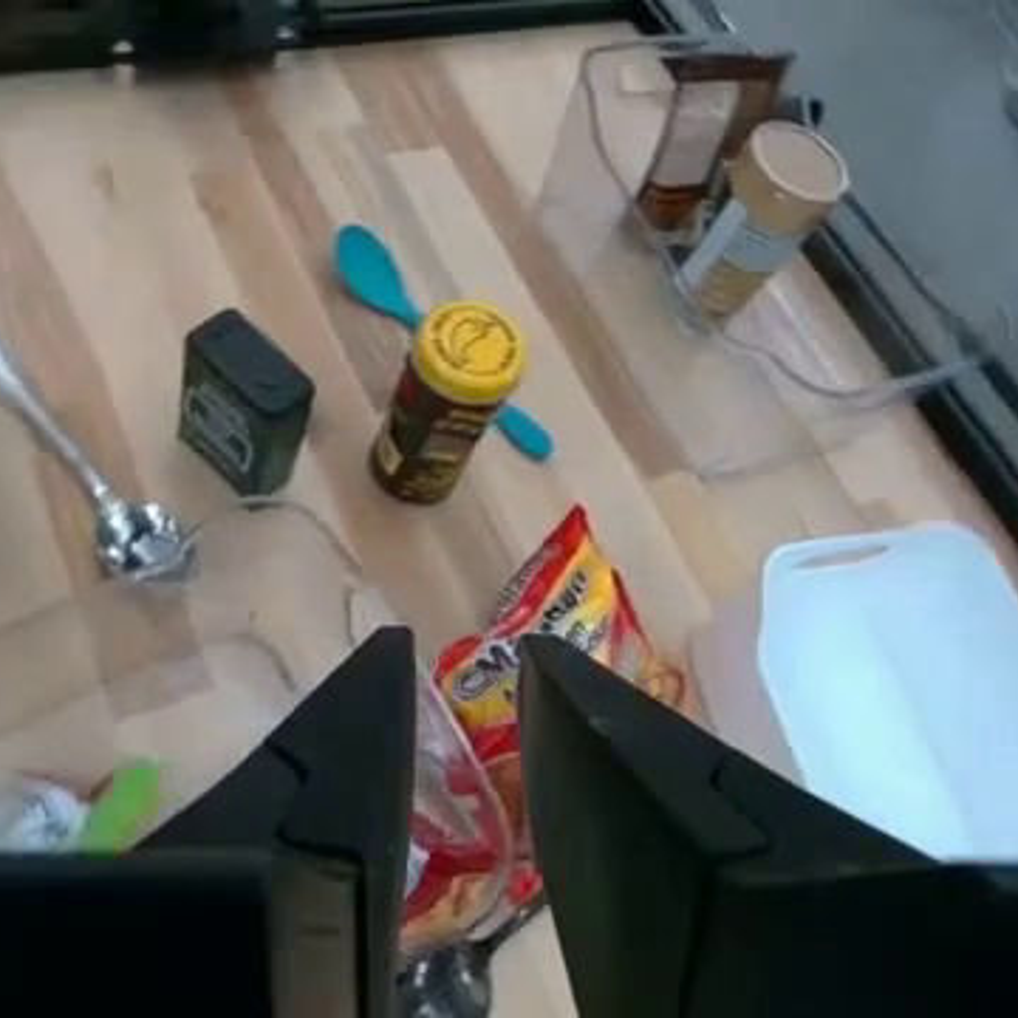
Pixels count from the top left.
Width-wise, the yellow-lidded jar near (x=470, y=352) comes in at 4.3cm.
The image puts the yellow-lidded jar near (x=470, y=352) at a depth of 39.6cm.
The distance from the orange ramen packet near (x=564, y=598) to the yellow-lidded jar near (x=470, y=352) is 11.5cm.
